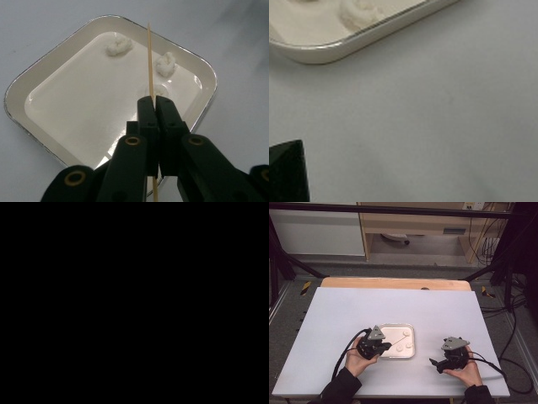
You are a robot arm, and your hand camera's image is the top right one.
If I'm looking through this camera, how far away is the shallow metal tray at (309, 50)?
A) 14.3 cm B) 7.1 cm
A
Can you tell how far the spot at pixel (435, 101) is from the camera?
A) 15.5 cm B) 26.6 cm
A
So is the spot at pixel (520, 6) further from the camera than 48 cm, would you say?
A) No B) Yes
A
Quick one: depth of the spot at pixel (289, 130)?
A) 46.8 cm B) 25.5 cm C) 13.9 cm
C
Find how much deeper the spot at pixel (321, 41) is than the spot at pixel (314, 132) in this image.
2.7 cm
